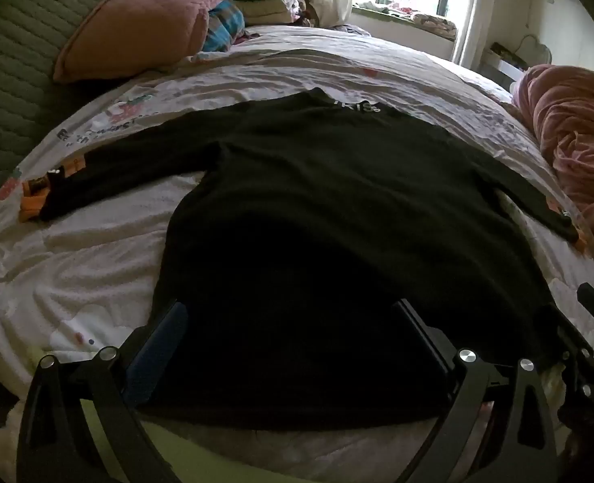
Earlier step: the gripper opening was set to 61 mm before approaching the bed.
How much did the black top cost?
I can't tell the price of the top from a photo.

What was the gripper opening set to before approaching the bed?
61 mm

Determine the distance from the spot at column 203, row 407 to the spot at column 100, row 126. Use centimetres.
52.2 cm or so.

I'd like to know the distance between the spot at column 385, row 433 and the white strawberry-print quilt at column 84, row 252. Use centimetres.
Best guess: 29.7 cm.

Can you tell how much farther the camera is from the spot at column 389, row 116 than from the spot at column 203, row 407 in centimetres?
I'd say 26.4 cm.

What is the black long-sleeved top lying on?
A bed with a white printed cover

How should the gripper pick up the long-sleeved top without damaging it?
Pinch the fabric gently and lift slowly

